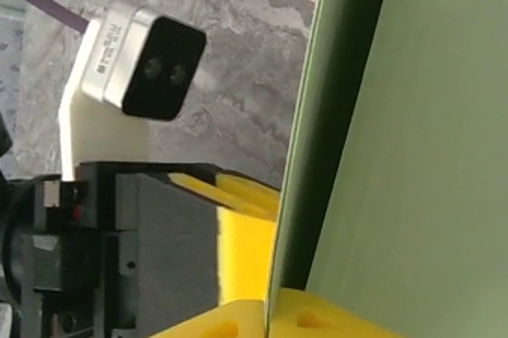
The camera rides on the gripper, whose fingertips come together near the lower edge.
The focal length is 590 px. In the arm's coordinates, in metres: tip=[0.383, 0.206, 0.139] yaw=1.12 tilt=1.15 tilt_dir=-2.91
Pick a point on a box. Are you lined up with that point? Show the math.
Box: at (451, 150)
Spot straight below the gripper: (388, 322)
Error right in the picture ~ 0.021 m
Error up in the picture ~ 0.028 m
Picture right, in the arm's axes = (cos(yaw), sin(yaw)) = (cos(1.12), sin(1.12)) = (0.436, 0.900)
Picture up, in the arm's axes = (-sin(yaw), cos(yaw)) = (-0.900, 0.436)
Move = error right * picture right + error up * picture up = 0.021 * (0.436, 0.900) + 0.028 * (-0.900, 0.436) = (-0.016, 0.031) m
Target = tip + move = (0.383, 0.206) + (-0.016, 0.031) = (0.367, 0.237) m
Distance to move = sqrt((-0.016)**2 + 0.031**2) = 0.035 m
Lined up (within 0.02 m)? 0.035 >= 0.02, so no
